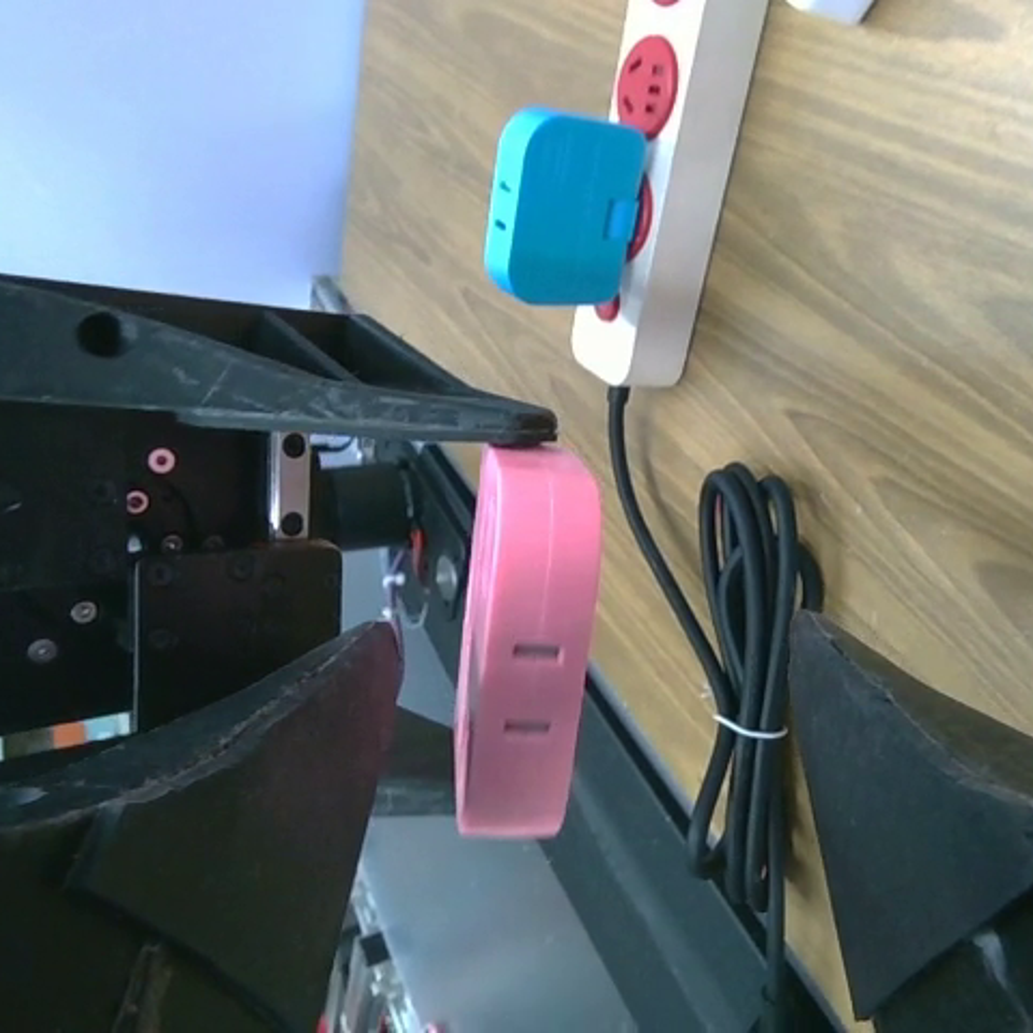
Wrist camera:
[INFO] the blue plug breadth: 2.1 inches
